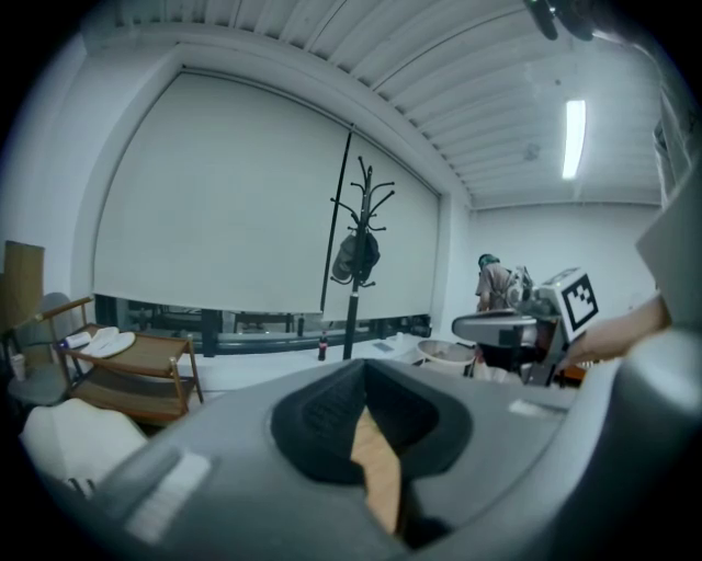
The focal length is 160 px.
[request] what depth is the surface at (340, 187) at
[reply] ~52.2 in
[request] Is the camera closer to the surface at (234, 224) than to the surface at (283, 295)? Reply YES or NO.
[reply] YES
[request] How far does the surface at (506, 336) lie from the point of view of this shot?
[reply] ~5.8 in
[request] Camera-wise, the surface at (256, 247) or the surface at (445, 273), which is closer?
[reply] the surface at (256, 247)
